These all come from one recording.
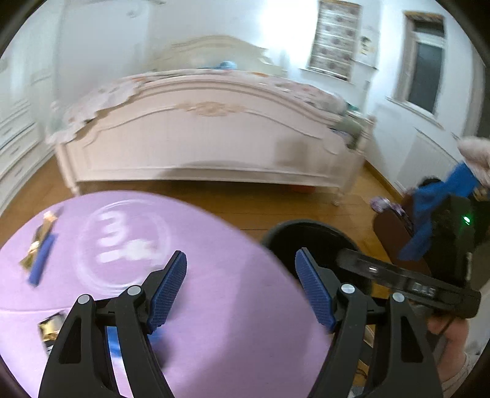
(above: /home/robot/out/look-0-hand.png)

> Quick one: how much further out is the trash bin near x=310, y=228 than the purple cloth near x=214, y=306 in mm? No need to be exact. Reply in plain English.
Around 275 mm deeper.
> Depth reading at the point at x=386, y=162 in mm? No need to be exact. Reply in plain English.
The point at x=386, y=162 sits about 1581 mm away.
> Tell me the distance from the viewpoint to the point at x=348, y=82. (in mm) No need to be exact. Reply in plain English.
That's 1830 mm.
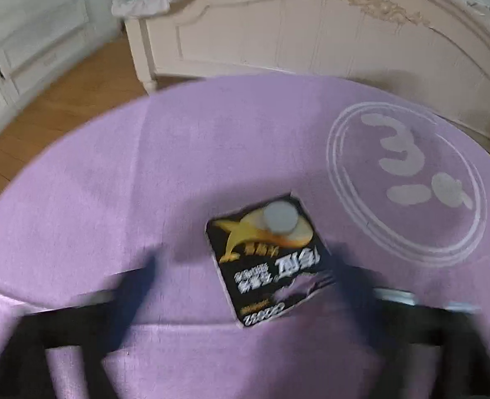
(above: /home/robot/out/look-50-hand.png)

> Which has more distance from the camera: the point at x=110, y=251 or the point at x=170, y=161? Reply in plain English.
The point at x=170, y=161 is the farther one.
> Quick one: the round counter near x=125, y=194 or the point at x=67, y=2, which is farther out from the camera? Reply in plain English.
That's the point at x=67, y=2.
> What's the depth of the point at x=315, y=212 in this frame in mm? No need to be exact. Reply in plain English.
Estimated at 143 mm.
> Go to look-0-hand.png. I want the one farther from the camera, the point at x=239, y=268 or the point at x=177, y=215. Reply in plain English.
The point at x=177, y=215.
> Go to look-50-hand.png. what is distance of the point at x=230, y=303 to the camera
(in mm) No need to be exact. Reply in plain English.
The camera is 114 mm from the point at x=230, y=303.
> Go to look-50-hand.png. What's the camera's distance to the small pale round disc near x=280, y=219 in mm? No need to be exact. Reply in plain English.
The camera is 139 mm from the small pale round disc near x=280, y=219.
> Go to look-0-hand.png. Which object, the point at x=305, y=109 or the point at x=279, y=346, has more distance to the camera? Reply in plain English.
It would be the point at x=305, y=109.
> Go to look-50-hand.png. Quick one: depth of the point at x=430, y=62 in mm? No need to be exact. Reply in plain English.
That's 619 mm.
